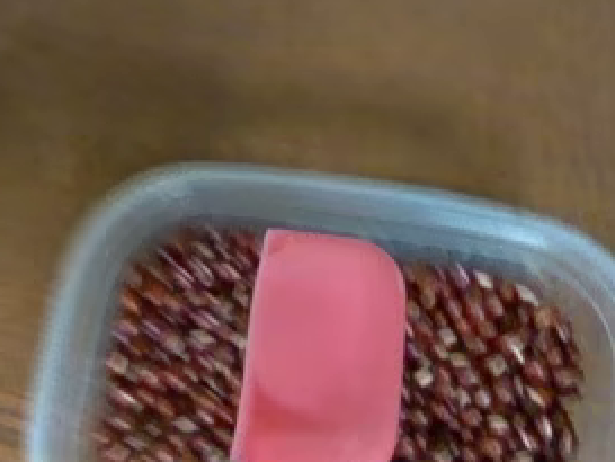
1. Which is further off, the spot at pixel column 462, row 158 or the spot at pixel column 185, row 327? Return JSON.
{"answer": "spot at pixel column 462, row 158"}
